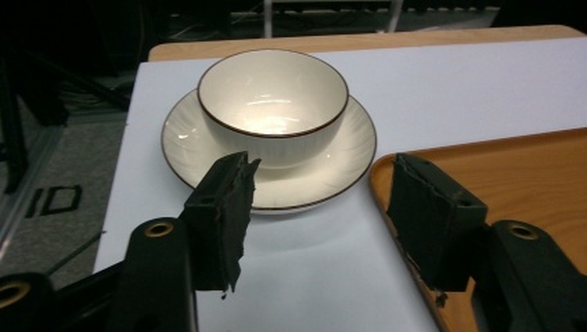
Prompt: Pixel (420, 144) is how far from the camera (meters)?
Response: Estimated at 0.296 meters.

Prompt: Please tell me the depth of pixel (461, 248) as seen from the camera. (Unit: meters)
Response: Around 0.073 meters.

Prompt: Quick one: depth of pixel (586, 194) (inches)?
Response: Around 10.2 inches.

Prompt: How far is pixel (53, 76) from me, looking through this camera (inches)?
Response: Estimated at 43.7 inches.

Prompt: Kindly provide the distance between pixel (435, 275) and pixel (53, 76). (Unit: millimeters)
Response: It comes to 1435 millimeters.

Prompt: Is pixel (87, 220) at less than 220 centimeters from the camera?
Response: Yes.

